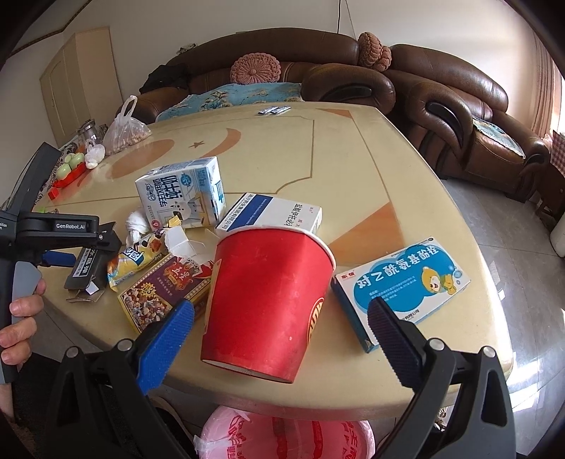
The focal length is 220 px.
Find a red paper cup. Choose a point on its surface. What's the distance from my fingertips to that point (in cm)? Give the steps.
Where the fingertips would meet: at (281, 298), depth ≈ 12.9 cm
Red paper cup: at (268, 300), depth ≈ 10.7 cm
Ahead = object depth − fingertip depth = 10.7 − 12.9 = -2.2 cm
Right of the fingertips ≈ -0.7 cm
Down from the fingertips ≈ -0.5 cm
Straight-line distance = √(ahead² + right² + down²) = √((-2.2)² + (-0.7)² + (-0.5)²) = 2.4 cm
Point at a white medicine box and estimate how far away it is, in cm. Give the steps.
Position in the image: (272, 213)
Edge pixels: (227, 214), (322, 213)
Span in pixels = √((322 − 227)² + (214 − 213)²) = 95 px
Real span ≈ 9.1 cm
Depth = focal length × real span / span in pixels = 220 × 9.1 / 95 = 21.1 cm
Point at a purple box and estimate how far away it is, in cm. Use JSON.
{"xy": [164, 289], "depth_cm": 15.0}
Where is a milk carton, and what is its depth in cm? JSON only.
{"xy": [182, 192], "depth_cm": 19.4}
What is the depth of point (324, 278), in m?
0.132
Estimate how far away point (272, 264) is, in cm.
12.0
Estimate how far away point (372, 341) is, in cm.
11.6
